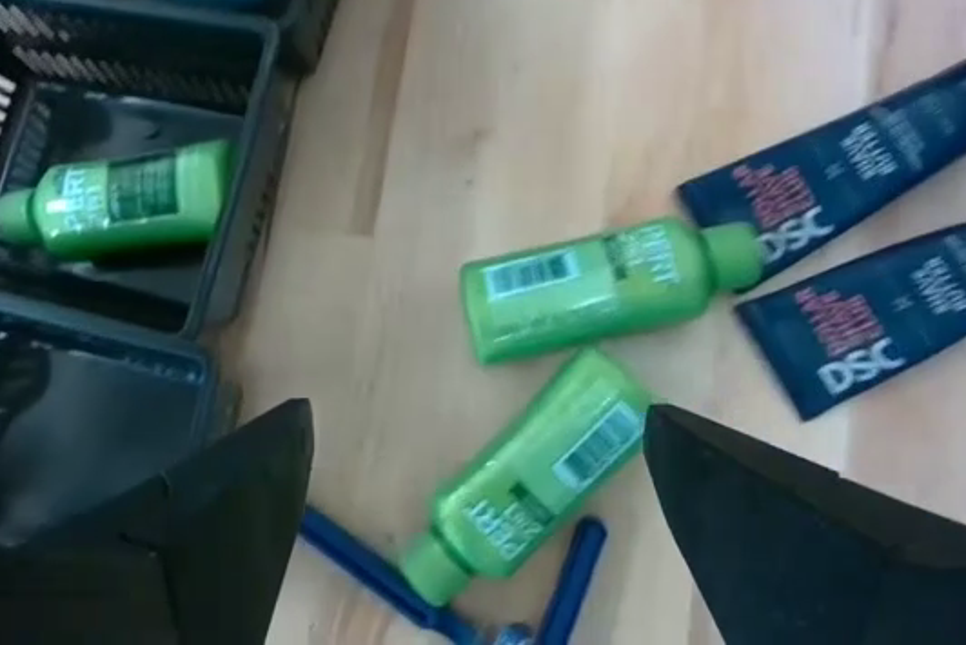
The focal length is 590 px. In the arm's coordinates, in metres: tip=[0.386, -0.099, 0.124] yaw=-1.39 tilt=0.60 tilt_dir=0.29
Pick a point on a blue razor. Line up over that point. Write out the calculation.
Blue razor: at (384, 573)
Going straight down, the gripper lands at: (478, 445)
Error right in the image ≈ -0.035 m
Error up in the image ≈ -0.045 m
Image right, in the arm's axes = (cos(yaw), sin(yaw)) = (cos(-1.39), sin(-1.39)) = (0.180, -0.984)
Image up, in the arm's axes = (-sin(yaw), cos(yaw)) = (0.984, 0.180)
Move = error right × image right + error up × image up = -0.035 × (0.180, -0.984) + (-0.045) × (0.984, 0.180) = (-0.051, 0.026) m
Target = tip + move = (0.386, -0.099) + (-0.051, 0.026) = (0.335, -0.073) m
Length of the move = √((-0.051)² + 0.026²) = 0.057 m
Lined up before the move (within 0.02 m)? 0.057 ≥ 0.02, so no
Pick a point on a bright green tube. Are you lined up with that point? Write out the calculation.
Bright green tube: at (540, 473)
Going straight down, the gripper lands at: (478, 445)
Error right in the image ≈ 0.020 m
Error up in the image ≈ -0.009 m
Image right, in the arm's axes = (cos(yaw), sin(yaw)) = (cos(-1.39), sin(-1.39)) = (0.180, -0.984)
Image up, in the arm's axes = (-sin(yaw), cos(yaw)) = (0.984, 0.180)
Move = error right × image right + error up × image up = 0.020 × (0.180, -0.984) + (-0.009) × (0.984, 0.180) = (-0.005, -0.021) m
Target = tip + move = (0.386, -0.099) + (-0.005, -0.021) = (0.381, -0.120) m
Length of the move = √((-0.005)² + (-0.021)²) = 0.022 m
Lined up (within 0.02 m)? 0.022 ≥ 0.02, so no
